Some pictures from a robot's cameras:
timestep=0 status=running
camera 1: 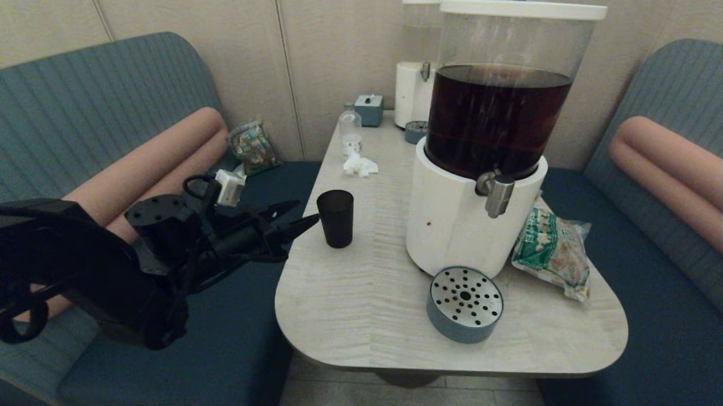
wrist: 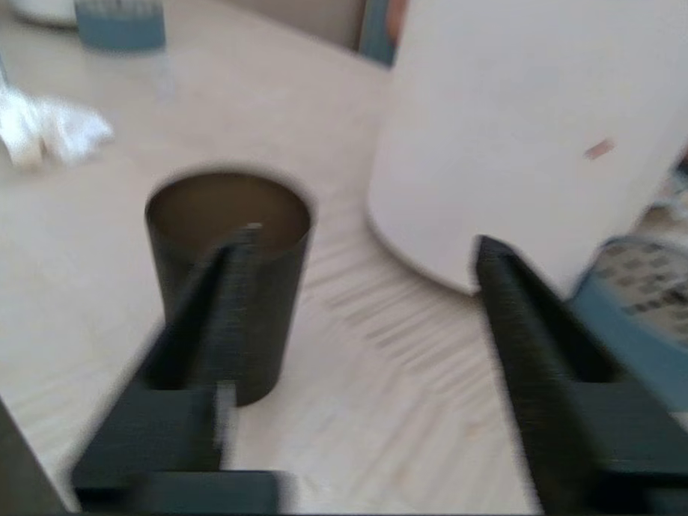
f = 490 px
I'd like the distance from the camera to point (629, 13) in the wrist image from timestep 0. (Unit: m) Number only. 0.257
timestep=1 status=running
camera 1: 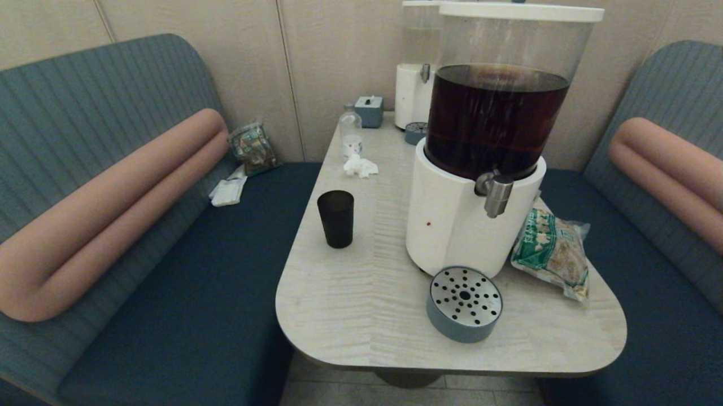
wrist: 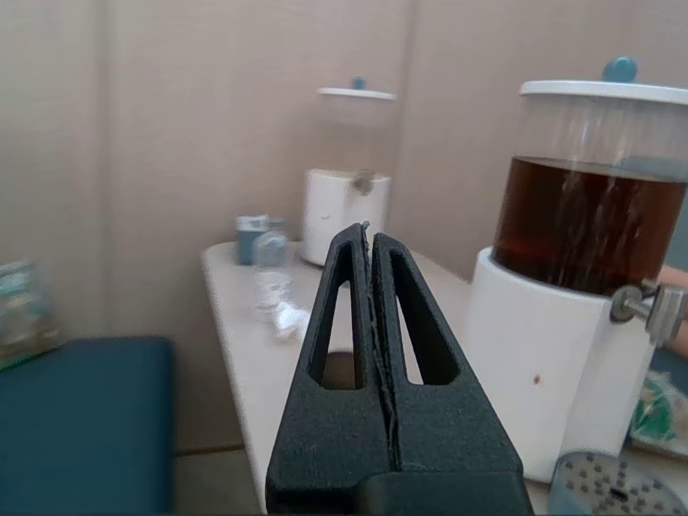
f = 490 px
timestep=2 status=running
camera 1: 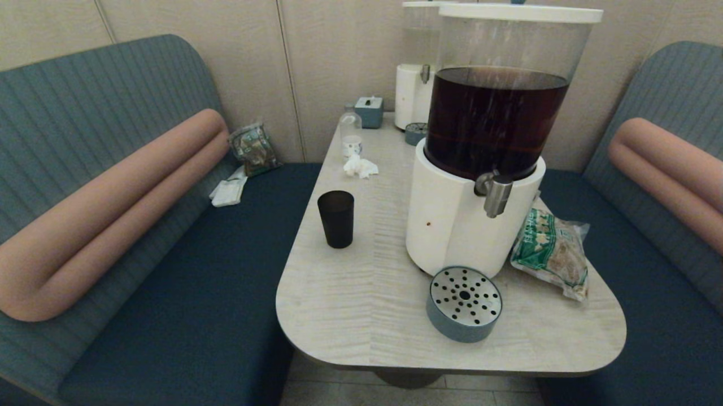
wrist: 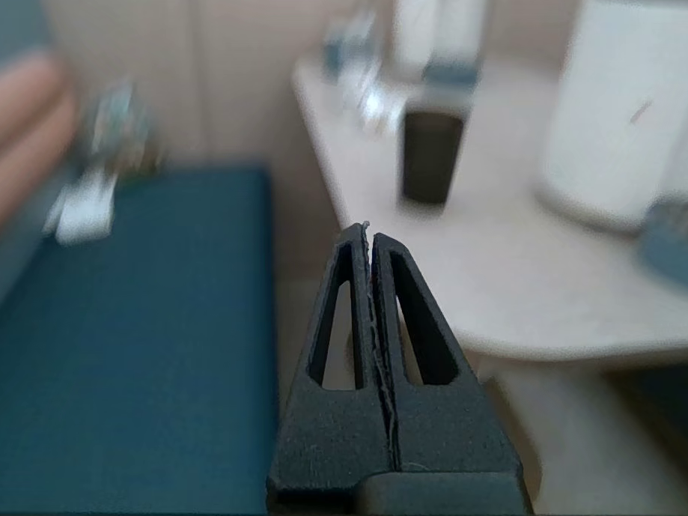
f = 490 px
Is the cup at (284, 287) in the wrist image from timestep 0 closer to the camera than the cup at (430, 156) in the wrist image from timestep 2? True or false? true
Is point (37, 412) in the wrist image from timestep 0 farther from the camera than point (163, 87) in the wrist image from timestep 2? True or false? false
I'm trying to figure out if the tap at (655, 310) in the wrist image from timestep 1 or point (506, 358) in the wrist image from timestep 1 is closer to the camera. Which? tap at (655, 310) in the wrist image from timestep 1
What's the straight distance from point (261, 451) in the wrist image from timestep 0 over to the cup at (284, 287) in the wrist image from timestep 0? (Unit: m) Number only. 0.099
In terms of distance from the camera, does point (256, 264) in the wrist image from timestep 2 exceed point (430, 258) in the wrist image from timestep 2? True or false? true
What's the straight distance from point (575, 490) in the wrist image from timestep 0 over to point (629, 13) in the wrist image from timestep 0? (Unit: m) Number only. 0.265
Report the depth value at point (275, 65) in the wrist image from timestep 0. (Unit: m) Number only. 0.772
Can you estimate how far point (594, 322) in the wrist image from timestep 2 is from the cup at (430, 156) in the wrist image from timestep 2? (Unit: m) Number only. 0.245
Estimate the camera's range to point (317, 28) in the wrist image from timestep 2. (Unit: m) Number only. 1.397
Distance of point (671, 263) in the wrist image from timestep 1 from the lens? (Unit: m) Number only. 1.529
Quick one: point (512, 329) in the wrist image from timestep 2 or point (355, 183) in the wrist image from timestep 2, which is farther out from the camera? point (355, 183) in the wrist image from timestep 2
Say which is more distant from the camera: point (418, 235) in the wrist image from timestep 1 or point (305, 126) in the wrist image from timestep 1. point (418, 235) in the wrist image from timestep 1
